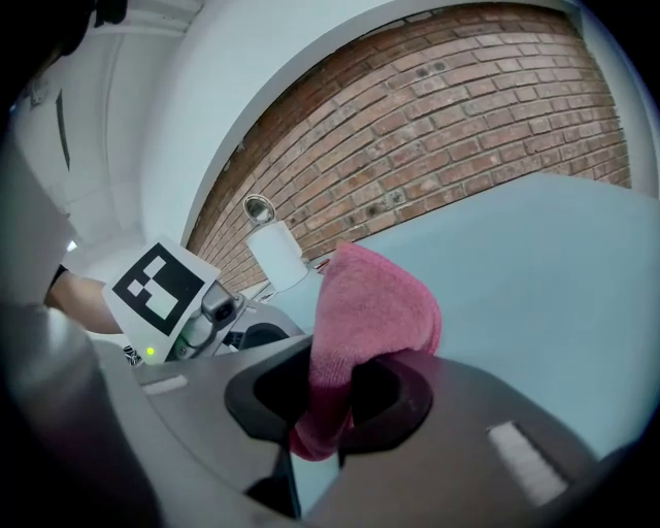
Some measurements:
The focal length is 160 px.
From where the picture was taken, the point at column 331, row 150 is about fifty centimetres away.
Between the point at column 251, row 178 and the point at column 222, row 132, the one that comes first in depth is the point at column 222, row 132.
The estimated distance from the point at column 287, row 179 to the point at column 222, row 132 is thirty-six centimetres.
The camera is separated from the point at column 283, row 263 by fifty-one centimetres.
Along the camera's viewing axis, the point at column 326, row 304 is ten centimetres out.
